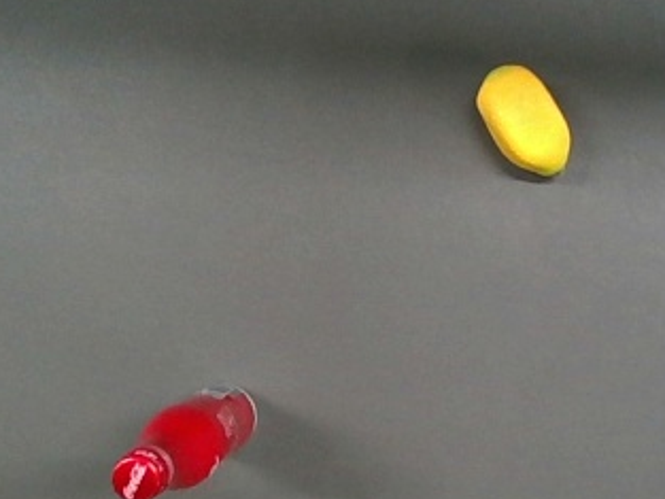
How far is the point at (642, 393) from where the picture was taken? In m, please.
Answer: 0.610
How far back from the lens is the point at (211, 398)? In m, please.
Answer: 0.613
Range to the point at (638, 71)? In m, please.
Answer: 0.609
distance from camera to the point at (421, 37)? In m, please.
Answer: 0.625
